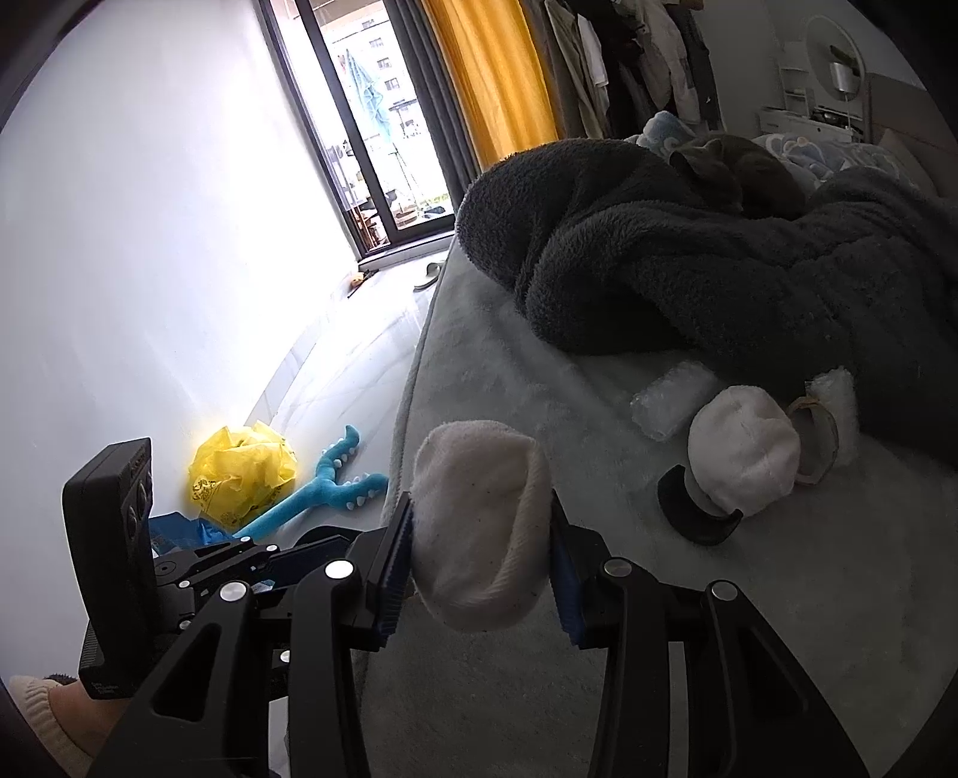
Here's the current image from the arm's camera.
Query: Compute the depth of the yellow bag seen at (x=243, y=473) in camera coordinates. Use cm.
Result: Roughly 83.5 centimetres.
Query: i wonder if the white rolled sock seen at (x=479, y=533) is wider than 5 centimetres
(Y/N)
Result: N
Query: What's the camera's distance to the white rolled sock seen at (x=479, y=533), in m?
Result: It's about 0.090 metres away.
